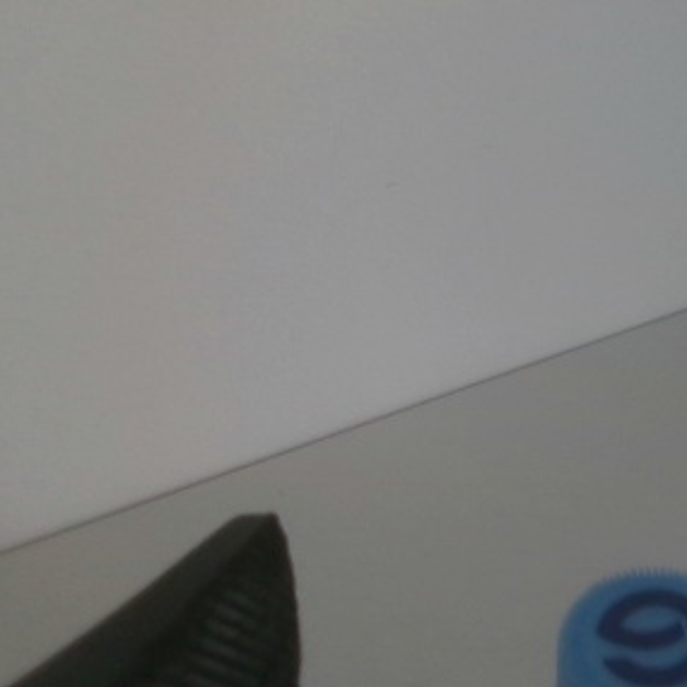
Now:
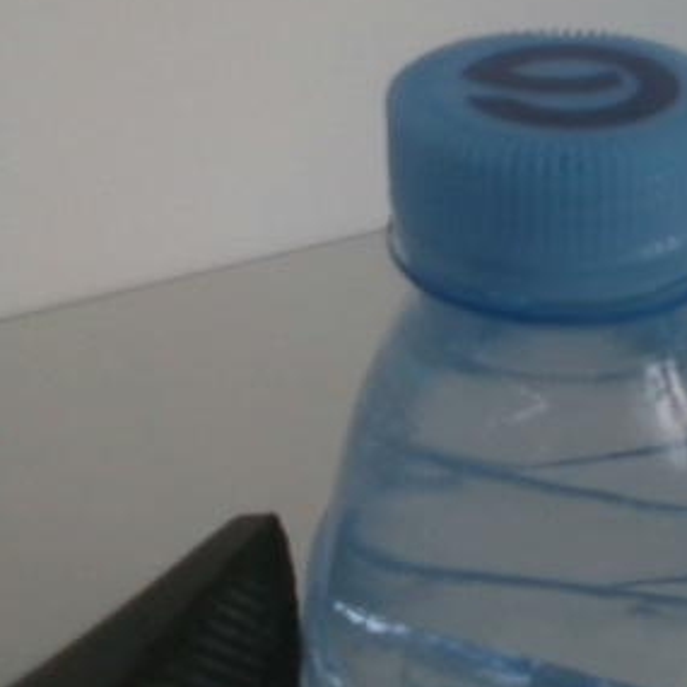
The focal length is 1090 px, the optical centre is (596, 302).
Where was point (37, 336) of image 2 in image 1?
[221, 509]
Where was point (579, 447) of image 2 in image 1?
hidden
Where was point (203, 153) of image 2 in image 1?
[340, 354]
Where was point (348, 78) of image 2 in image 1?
[451, 282]
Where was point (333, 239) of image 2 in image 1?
[443, 400]
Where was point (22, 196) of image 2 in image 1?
[205, 404]
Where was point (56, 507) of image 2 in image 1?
hidden
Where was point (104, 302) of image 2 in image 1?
[269, 473]
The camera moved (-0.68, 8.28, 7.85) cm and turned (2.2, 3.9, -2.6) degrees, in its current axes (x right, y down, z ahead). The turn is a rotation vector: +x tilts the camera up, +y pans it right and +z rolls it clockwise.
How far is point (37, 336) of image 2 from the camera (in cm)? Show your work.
In image 1: (221, 509)
Lens distortion: small
Without the rotation = (221, 509) rotated by (-2.2, -3.9, 2.6) degrees = (122, 539)
Parallax in y = 539 - 336 = 203 px
Pixels from centre = 539 - 302 = 237 px
Depth = (focal length * move down - pixels from centre * move ahead) / parallax = (1090 * 8.28 - 237 * 7.85) / 203 = (9025.2 - 1860.45) / 203 = 7164.75 / 203 = 35.3 cm
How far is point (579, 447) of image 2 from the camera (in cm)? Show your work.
In image 1: hidden, so can't triangulate
Depth by eye ≈ 31.6 cm
